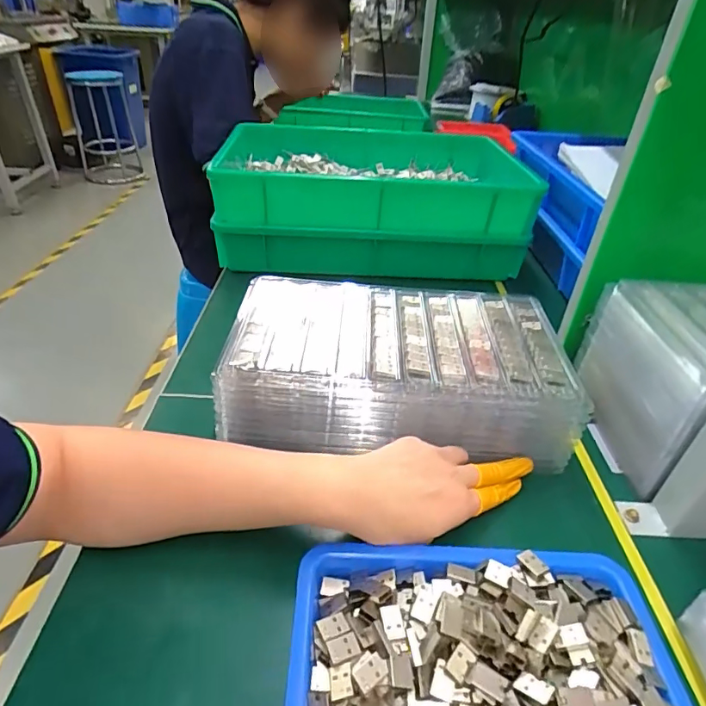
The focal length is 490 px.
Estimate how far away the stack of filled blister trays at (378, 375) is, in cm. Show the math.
Opposite edges: (212, 377), (591, 410)
Real span: about 35.8 cm
Apparent span = sqrt((591 - 212)^2 + (410 - 377)^2) = 380 px
Distance = focal length * real span / apparent span = 490 * 35.8 / 380 = 46.2 cm
